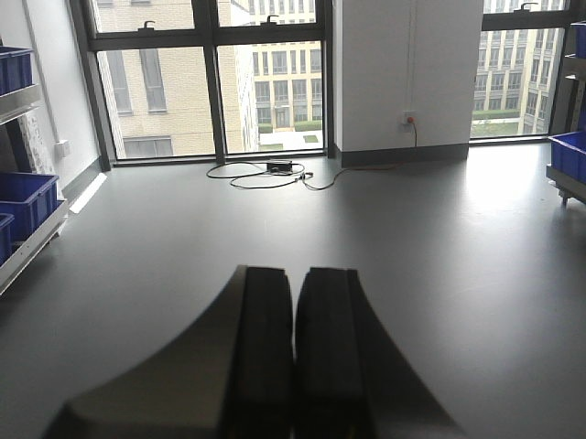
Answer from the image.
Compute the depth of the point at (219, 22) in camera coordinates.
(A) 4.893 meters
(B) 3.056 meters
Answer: B
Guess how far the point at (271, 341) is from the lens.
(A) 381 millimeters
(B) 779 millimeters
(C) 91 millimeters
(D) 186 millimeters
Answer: C
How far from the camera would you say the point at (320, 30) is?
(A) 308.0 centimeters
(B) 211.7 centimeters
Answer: A
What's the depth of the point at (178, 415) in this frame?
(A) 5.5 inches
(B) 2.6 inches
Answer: B
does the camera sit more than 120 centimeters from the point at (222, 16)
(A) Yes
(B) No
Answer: A
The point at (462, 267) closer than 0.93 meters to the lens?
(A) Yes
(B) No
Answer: B
